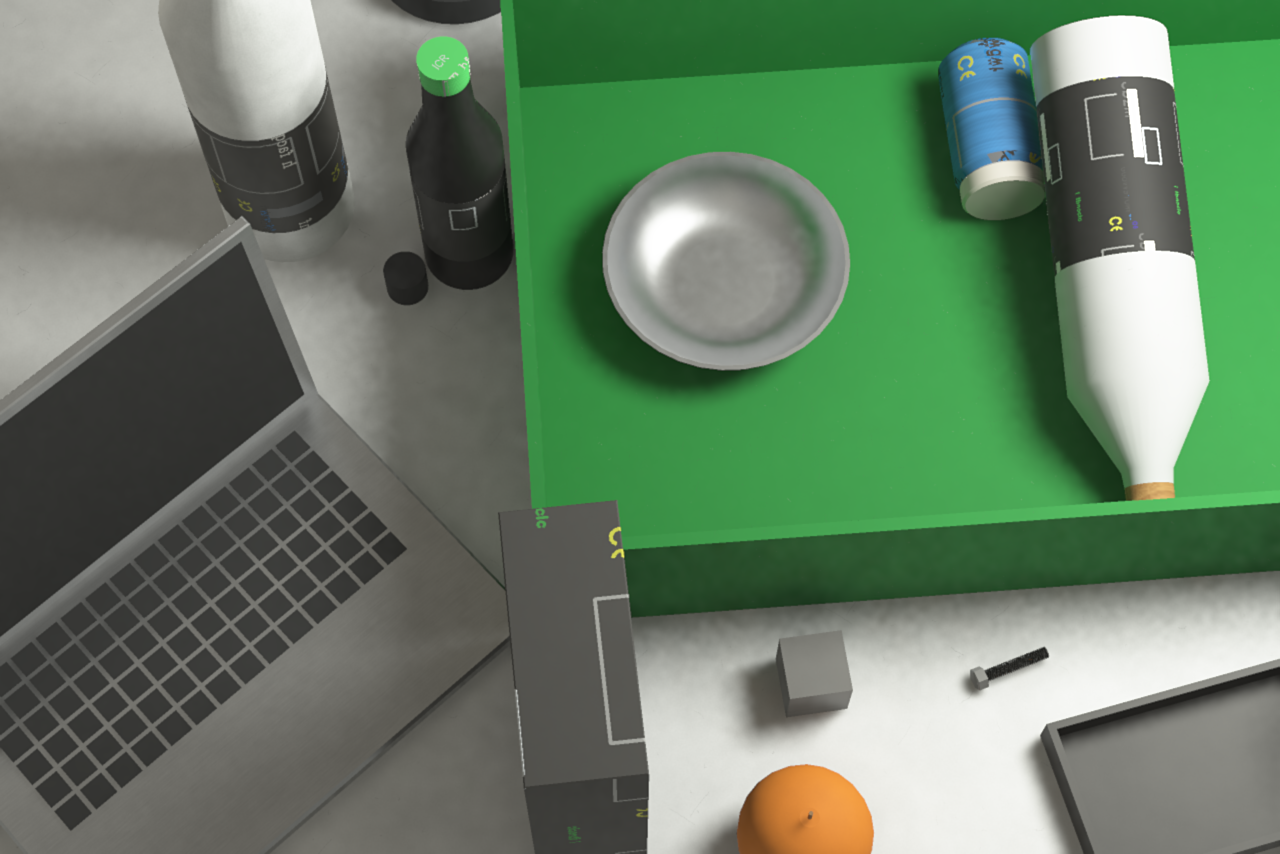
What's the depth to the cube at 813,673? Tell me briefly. Around 1.33 m.
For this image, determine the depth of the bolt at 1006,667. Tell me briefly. Around 1.37 m.
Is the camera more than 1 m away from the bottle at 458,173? Yep
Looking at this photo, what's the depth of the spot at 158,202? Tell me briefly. Maybe 1.51 m.
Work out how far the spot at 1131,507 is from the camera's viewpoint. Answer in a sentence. The camera is 1.29 m from the spot at 1131,507.
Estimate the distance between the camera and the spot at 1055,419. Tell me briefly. Estimated at 1.44 m.
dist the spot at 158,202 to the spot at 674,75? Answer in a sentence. That's roughly 0.36 m.
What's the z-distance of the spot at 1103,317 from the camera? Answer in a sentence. Its depth is about 1.38 m.
